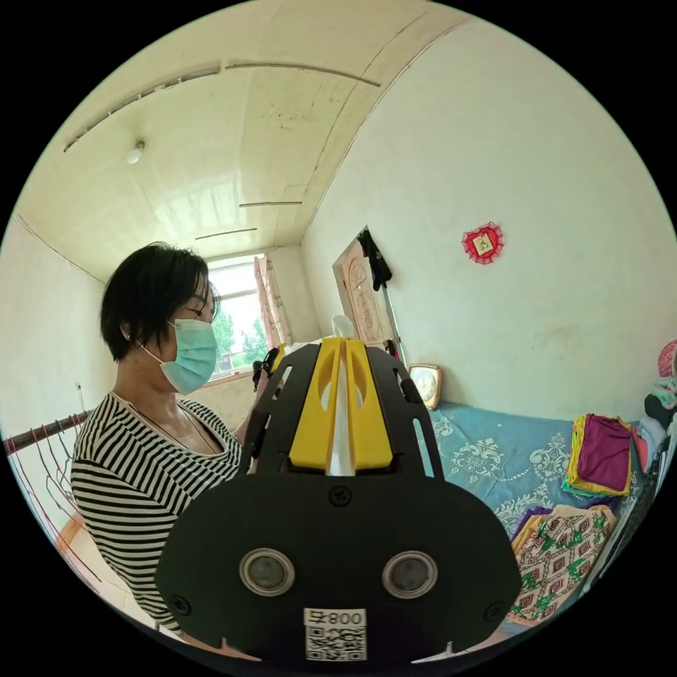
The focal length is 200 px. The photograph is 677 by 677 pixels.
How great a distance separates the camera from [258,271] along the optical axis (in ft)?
10.71

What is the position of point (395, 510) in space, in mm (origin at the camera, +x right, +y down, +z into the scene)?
(15, 44, 41)

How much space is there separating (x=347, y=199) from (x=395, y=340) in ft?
5.54

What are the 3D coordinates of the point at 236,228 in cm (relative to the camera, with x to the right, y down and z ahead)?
(-161.7, -180.2, 251.1)

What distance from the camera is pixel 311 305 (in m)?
3.69

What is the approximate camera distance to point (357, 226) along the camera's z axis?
6.274 feet

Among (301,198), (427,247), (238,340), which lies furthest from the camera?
(238,340)

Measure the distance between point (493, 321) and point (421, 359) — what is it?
0.75 m

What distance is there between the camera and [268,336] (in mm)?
3343

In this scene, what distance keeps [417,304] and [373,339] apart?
2.901ft

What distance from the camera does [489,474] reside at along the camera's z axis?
23.97 inches

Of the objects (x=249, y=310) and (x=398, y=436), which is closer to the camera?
(x=398, y=436)

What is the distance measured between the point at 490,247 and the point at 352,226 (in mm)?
1561

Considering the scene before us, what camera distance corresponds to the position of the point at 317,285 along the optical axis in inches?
133.99

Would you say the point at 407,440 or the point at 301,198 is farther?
the point at 301,198

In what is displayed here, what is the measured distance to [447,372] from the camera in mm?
1407

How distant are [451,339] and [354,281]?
1480mm

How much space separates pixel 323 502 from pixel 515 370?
1.35 meters

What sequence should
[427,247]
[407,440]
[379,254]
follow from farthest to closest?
1. [379,254]
2. [427,247]
3. [407,440]

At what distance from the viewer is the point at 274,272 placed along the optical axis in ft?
11.43

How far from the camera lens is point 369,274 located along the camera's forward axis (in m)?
2.01

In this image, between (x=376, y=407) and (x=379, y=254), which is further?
(x=379, y=254)

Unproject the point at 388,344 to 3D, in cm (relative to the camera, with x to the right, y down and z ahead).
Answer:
(46.1, -1.1, 189.4)
